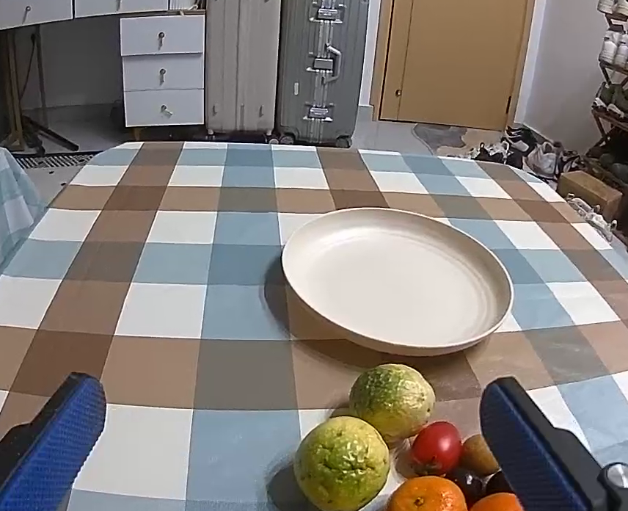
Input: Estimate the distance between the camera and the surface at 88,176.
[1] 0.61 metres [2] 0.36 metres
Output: [1]
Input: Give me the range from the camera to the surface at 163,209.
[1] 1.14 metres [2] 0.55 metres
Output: [2]
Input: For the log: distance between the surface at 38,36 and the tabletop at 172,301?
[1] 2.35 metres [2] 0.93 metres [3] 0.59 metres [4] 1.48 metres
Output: [1]
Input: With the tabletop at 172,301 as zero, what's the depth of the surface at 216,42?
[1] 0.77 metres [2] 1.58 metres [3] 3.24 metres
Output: [2]
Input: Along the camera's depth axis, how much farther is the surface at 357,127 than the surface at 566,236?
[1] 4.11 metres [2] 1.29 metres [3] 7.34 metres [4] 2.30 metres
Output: [4]
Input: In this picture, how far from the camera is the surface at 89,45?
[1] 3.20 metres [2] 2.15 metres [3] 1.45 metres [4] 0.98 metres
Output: [2]
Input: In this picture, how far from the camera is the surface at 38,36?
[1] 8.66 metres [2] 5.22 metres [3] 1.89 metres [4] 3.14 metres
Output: [3]
